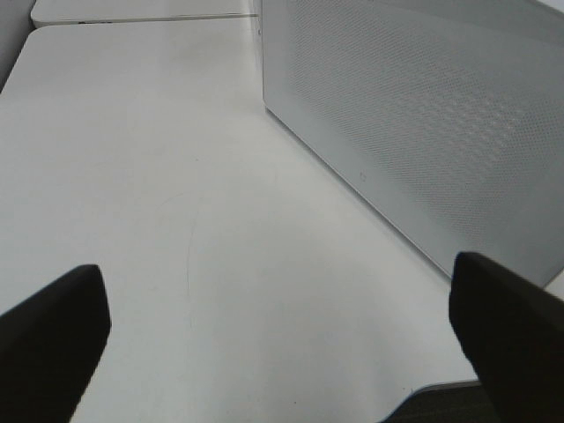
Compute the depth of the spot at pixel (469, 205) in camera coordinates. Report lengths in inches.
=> 13.0 in.
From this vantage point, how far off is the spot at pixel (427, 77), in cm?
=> 30.9 cm.
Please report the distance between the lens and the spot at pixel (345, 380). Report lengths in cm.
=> 34.3 cm.
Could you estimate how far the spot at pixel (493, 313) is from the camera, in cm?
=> 10.1 cm.
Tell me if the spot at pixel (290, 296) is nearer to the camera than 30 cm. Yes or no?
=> No.
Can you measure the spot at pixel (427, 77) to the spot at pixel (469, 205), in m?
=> 0.102 m.
